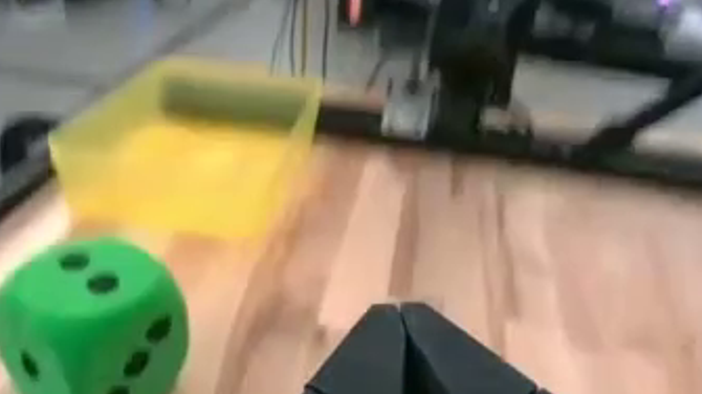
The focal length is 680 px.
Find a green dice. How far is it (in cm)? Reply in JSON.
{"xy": [89, 307], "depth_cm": 34.2}
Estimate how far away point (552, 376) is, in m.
0.44
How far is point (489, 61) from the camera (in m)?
0.70
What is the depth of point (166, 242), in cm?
54.4
